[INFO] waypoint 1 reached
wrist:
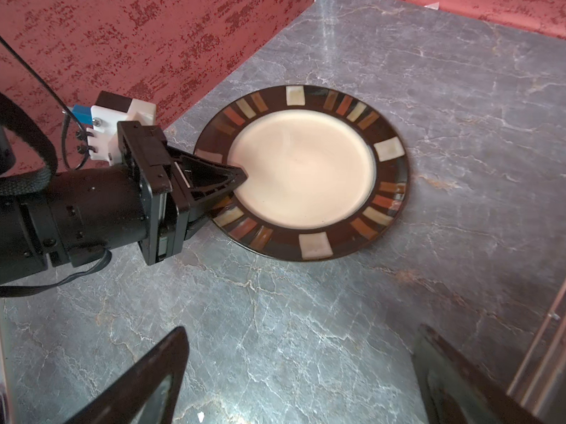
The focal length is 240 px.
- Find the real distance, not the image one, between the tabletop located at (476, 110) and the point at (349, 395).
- about 12.2 inches
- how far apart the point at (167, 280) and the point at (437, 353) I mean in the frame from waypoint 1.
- about 10.8 inches
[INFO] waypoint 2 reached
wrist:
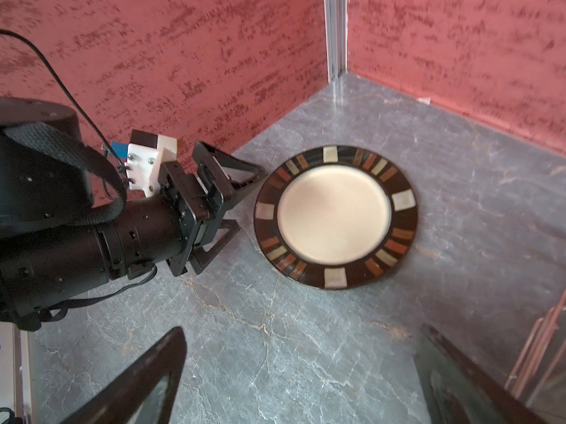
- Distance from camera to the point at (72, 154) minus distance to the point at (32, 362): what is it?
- about -7.4 inches
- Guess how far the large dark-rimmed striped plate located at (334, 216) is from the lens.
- about 13.1 inches
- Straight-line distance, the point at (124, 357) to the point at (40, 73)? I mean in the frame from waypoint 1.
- about 13.3 inches
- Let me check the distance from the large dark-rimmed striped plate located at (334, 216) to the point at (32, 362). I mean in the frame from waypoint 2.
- about 17.1 inches
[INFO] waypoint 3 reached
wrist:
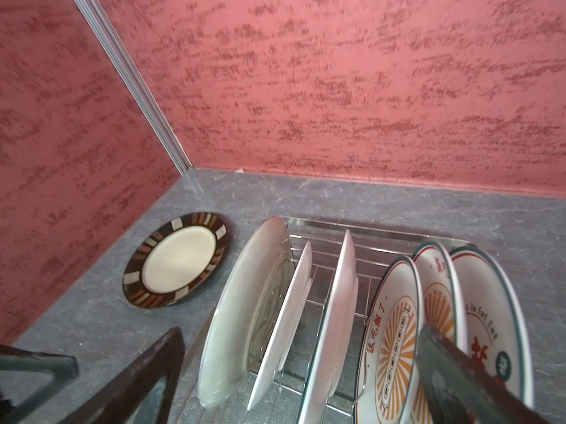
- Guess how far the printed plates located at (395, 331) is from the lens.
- about 9.8 inches
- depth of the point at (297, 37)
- about 17.0 inches
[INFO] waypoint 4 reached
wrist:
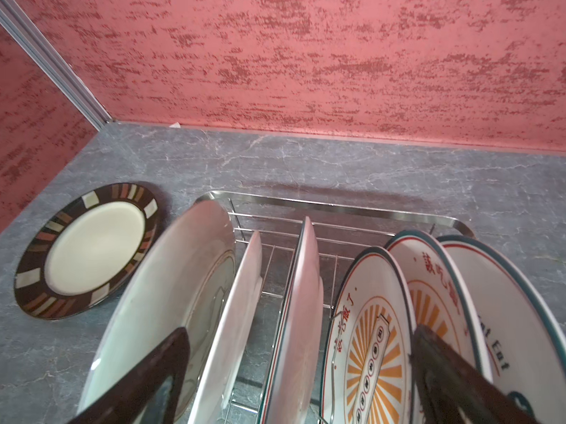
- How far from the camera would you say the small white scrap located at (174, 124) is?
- about 23.5 inches
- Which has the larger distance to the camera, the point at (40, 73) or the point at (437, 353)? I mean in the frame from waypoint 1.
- the point at (40, 73)
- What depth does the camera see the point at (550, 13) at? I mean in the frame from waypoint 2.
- about 10.7 inches
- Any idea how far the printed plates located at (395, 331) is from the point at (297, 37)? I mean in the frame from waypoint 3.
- about 18.4 inches
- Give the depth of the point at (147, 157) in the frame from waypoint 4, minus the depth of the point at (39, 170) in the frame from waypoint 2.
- 15.8 inches
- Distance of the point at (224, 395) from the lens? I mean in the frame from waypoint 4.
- about 6.4 inches
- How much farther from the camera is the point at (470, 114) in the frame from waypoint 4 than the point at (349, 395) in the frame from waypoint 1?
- 7.7 inches
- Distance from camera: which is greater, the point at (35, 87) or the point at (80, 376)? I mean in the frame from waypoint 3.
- the point at (35, 87)
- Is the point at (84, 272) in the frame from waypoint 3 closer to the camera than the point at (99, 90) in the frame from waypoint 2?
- nope
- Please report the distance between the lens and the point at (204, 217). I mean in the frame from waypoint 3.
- about 23.0 inches
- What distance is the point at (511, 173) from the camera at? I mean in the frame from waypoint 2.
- about 12.7 inches
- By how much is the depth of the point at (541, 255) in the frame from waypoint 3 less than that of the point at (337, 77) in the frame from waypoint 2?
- 9.0 inches
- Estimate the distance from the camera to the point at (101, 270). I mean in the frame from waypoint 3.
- about 23.0 inches
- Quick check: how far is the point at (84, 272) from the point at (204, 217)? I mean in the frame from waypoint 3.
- about 13.8 inches
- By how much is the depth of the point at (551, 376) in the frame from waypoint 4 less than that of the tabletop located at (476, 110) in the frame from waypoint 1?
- 6.5 inches
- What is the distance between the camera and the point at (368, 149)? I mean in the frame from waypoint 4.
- about 17.5 inches
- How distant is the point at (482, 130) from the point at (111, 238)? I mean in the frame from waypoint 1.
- about 14.3 inches
